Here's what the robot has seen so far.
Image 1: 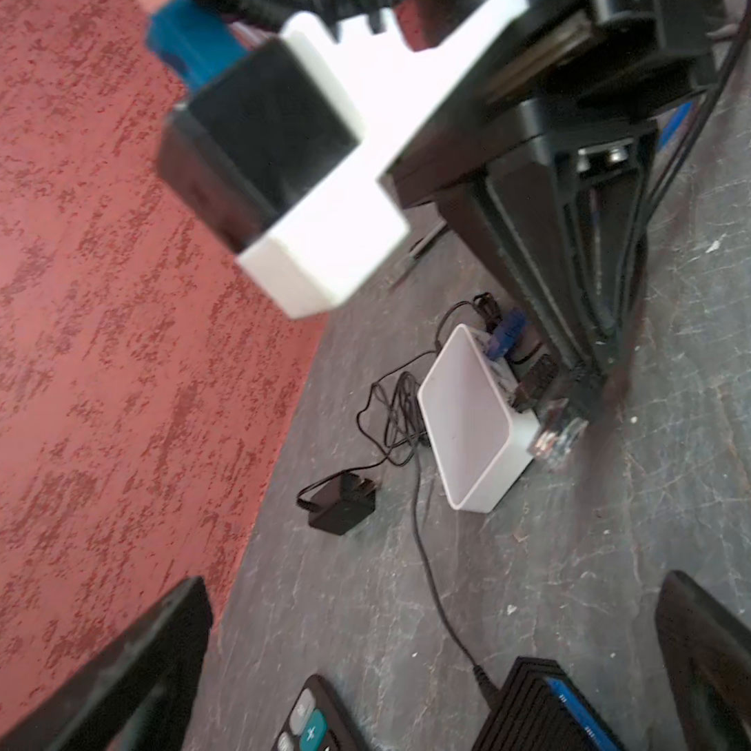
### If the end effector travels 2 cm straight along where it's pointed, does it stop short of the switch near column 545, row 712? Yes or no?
Yes

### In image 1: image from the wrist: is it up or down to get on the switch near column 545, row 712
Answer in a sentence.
Judging by the wrist camera, the tool tip reaches alignment with the switch near column 545, row 712 by moving down.

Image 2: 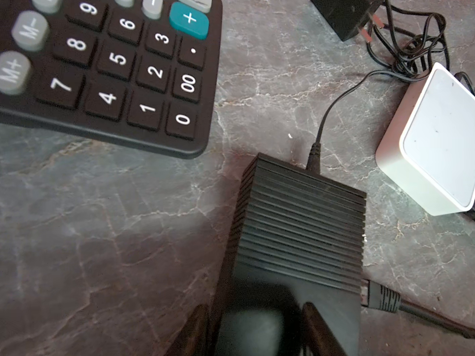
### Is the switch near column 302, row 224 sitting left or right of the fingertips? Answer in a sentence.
The switch near column 302, row 224 lies to the gripper's right.

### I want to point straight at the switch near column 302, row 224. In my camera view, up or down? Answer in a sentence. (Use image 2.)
Judging by the wrist camera, the tool tip reaches alignment with the switch near column 302, row 224 by moving up.

